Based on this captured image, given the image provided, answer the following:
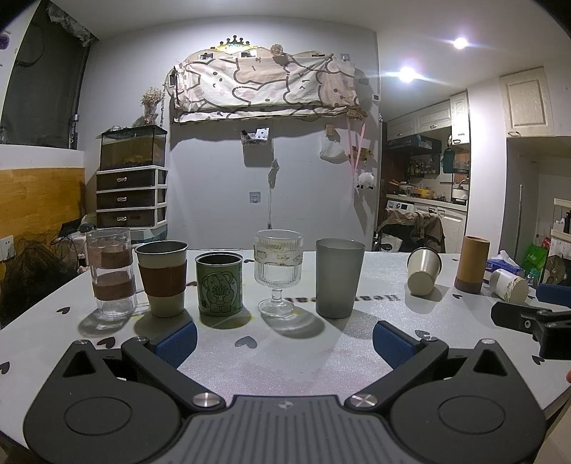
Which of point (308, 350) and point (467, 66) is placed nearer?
point (308, 350)

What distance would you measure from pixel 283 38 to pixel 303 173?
0.792m

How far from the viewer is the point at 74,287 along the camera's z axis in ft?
1.417

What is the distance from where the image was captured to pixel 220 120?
1.156 m

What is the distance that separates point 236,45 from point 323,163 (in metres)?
0.808

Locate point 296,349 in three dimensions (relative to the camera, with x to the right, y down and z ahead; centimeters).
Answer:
(1.4, 10.8, 31.2)

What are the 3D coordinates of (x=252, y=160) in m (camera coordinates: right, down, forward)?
(-0.159, -0.491, 1.241)

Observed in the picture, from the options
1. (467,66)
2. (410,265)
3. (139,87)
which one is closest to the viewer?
(410,265)

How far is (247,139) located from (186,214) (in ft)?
1.584

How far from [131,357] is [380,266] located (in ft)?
2.133

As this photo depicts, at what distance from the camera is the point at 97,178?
973 millimetres

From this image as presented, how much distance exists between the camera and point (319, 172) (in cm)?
128.4

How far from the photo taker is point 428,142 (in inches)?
100.03

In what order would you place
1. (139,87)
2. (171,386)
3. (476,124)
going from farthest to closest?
(476,124)
(139,87)
(171,386)

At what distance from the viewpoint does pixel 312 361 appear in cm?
29.2

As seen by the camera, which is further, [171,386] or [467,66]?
[467,66]

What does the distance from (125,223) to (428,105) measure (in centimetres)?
283.6

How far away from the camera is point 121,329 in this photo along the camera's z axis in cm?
31.6

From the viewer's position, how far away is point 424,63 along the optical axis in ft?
4.352

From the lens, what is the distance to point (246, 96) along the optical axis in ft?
3.634

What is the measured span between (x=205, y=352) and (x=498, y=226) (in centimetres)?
199.3

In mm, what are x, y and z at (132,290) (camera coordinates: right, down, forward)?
(-238, 46, 367)

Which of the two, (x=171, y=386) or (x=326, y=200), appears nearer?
(x=171, y=386)
